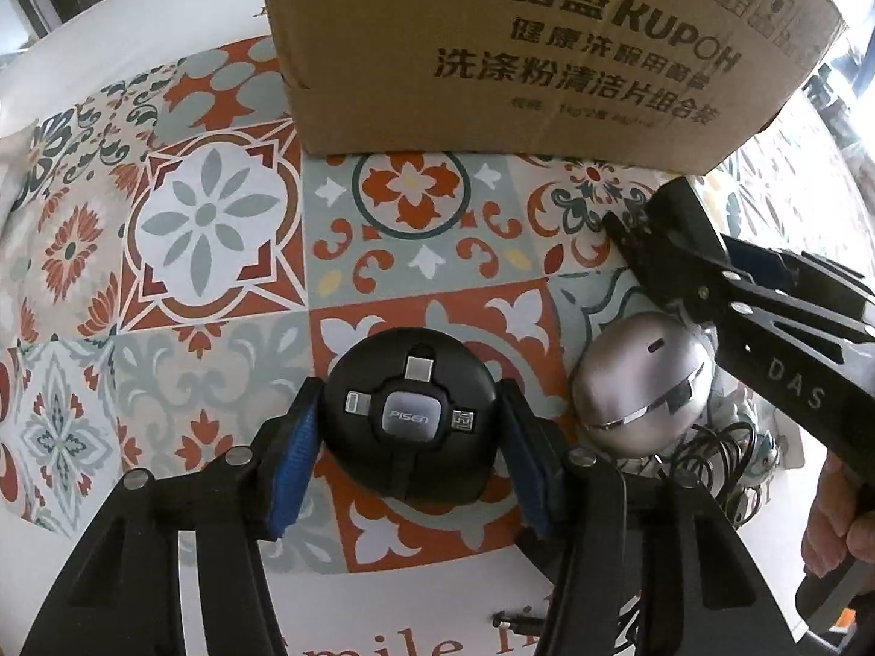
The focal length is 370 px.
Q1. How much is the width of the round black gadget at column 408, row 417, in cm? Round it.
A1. Just about 5 cm.

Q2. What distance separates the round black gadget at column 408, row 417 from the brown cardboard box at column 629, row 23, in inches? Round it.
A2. About 5 in.

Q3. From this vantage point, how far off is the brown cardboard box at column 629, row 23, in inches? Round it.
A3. The brown cardboard box at column 629, row 23 sits about 3 in away.

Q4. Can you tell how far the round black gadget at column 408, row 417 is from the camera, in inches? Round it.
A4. Somewhere near 4 in.

